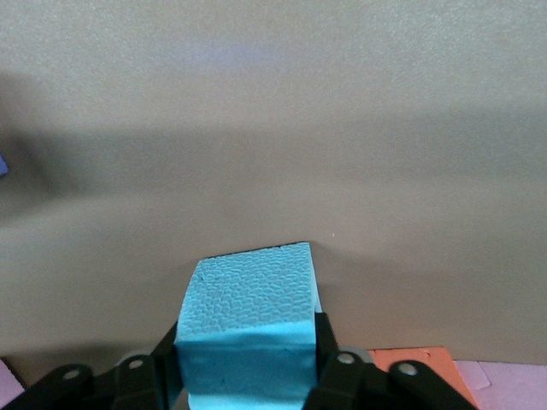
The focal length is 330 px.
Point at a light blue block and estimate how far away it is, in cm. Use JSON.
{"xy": [245, 339], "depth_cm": 12.1}
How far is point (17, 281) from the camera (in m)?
0.191
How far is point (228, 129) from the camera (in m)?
0.156
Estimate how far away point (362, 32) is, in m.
0.139
